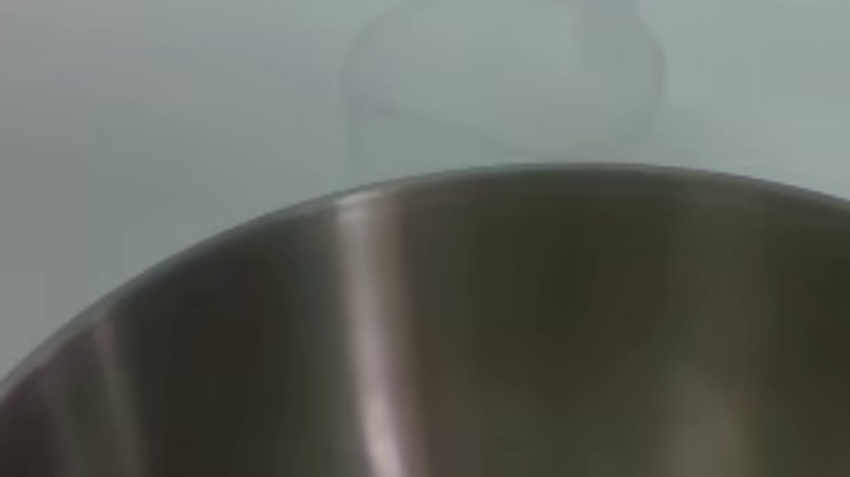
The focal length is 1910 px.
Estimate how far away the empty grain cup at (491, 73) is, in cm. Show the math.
Physical size ≈ 9.4 cm
Endpoints: (341, 84), (664, 61)
Size in pixels = √((664 - 341)² + (84 - 61)²) = 324 px
Depth = focal length × physical size / size in pixels = 1910 × 9.4 / 324 = 55.4 cm
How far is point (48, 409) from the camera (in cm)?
32.7
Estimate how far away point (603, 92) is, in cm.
54.4
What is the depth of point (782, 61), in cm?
55.1
